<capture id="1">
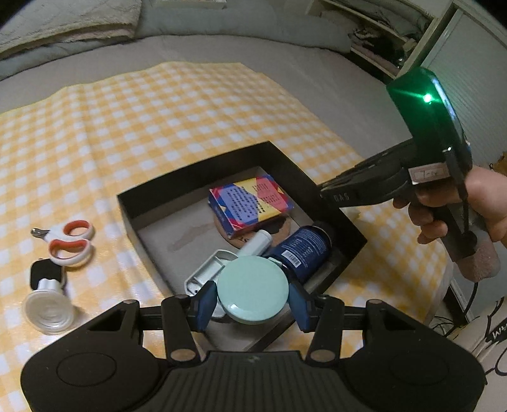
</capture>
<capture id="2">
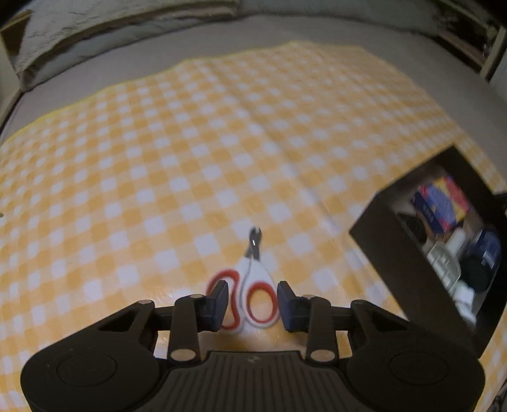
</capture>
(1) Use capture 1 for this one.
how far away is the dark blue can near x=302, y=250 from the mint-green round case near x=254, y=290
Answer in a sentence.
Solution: A straight line from the mint-green round case near x=254, y=290 to the dark blue can near x=302, y=250 would be 0.102 m long.
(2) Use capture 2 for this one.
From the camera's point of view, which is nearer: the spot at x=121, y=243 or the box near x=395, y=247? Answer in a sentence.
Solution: Comparing the spot at x=121, y=243 and the box near x=395, y=247, the smaller distance from the camera belongs to the box near x=395, y=247.
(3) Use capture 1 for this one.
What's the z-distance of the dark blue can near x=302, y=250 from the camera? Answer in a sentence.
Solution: Relative to the camera, the dark blue can near x=302, y=250 sits at a depth of 0.231 m.
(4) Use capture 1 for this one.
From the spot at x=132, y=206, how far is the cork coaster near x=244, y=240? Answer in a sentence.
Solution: A string stretched from the spot at x=132, y=206 to the cork coaster near x=244, y=240 would measure 0.130 m.
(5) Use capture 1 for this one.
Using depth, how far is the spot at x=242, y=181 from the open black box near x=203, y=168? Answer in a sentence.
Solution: Measured in 3D, the distance from the spot at x=242, y=181 to the open black box near x=203, y=168 is 0.059 m.
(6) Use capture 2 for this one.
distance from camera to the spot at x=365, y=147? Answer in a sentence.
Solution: Looking through the camera, the spot at x=365, y=147 is about 0.284 m away.
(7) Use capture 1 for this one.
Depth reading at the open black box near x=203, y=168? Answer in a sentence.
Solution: Along the camera's viewing axis, the open black box near x=203, y=168 is 0.249 m out.
